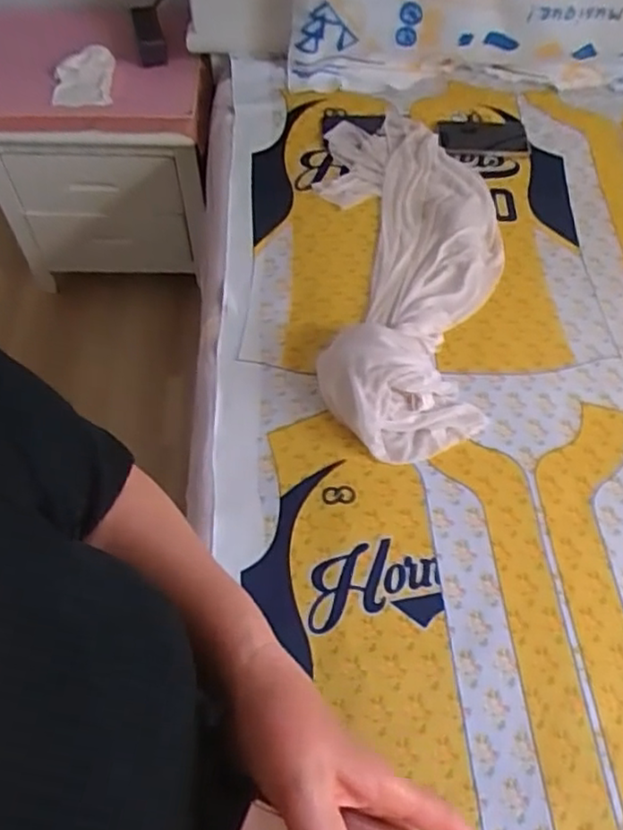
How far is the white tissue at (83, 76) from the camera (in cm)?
131.5
